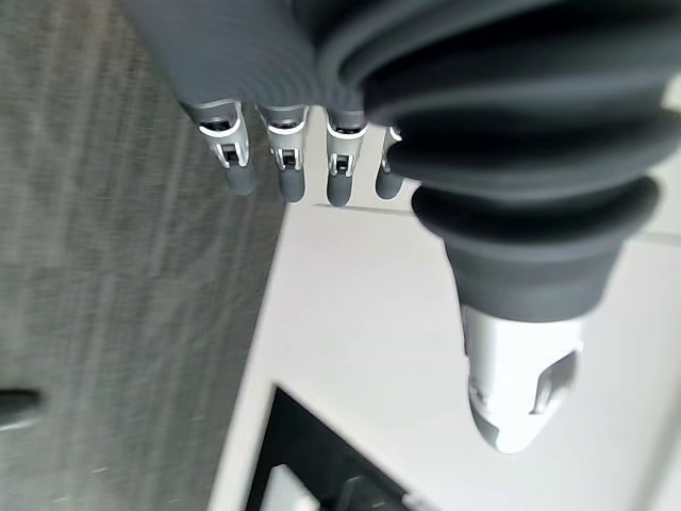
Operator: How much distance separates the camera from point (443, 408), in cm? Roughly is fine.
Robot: Roughly 46 cm
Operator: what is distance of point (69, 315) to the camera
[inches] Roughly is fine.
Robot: Roughly 21 in
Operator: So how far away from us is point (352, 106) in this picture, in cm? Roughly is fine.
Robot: Roughly 8 cm
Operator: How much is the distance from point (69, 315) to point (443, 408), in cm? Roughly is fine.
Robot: Roughly 60 cm
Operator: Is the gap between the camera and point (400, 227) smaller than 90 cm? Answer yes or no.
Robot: Yes
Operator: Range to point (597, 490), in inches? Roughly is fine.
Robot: Roughly 13 in
